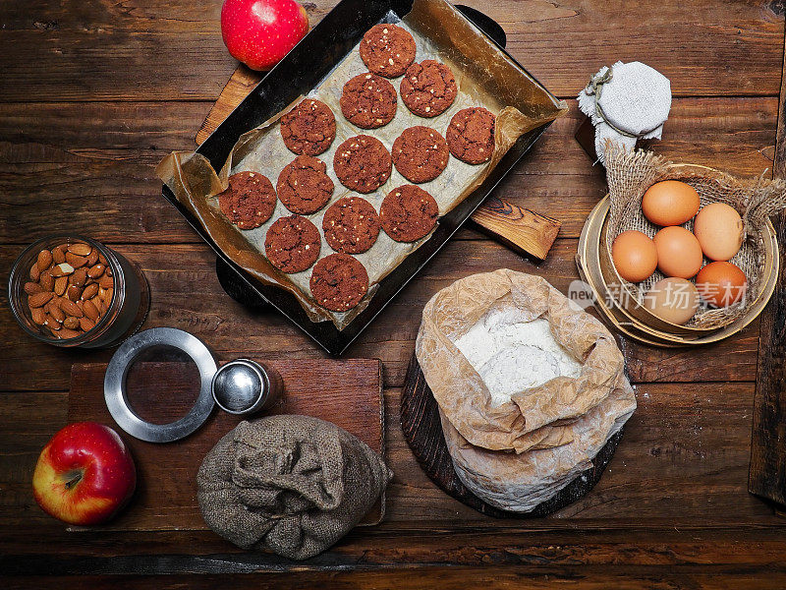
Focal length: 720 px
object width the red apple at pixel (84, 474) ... 8.1 cm
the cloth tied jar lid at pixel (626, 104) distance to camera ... 62.1 cm
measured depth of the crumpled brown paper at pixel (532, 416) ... 55.9 cm
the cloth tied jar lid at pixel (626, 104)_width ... 7.5 cm
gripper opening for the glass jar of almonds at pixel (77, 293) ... 9.8 cm
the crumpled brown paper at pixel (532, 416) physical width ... 18.4 cm
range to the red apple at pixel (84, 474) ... 59.8 cm
